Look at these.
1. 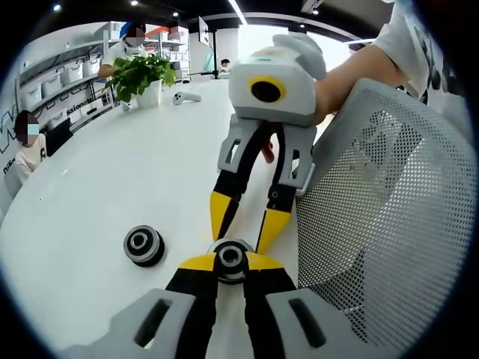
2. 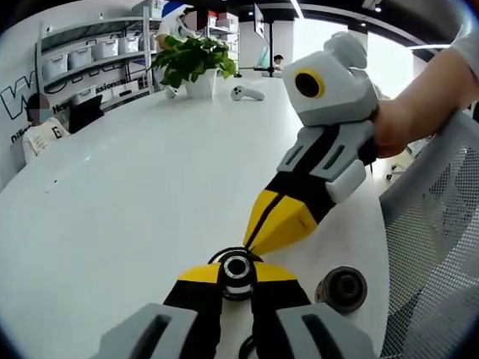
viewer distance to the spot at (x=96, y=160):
30.5 centimeters
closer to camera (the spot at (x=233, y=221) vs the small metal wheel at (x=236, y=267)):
The small metal wheel at (x=236, y=267)
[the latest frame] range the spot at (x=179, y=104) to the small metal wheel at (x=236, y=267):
66.3 centimeters
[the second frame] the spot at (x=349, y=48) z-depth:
9.2 centimeters
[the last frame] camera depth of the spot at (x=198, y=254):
15.1 centimeters
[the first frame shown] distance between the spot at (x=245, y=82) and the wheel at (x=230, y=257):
13.9 centimeters
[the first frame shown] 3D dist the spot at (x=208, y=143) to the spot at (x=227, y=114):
20.4 centimeters
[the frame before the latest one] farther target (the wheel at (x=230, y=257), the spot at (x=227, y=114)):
The spot at (x=227, y=114)
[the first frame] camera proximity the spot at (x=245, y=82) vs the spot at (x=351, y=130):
The spot at (x=245, y=82)
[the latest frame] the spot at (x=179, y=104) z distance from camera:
63.0 centimeters
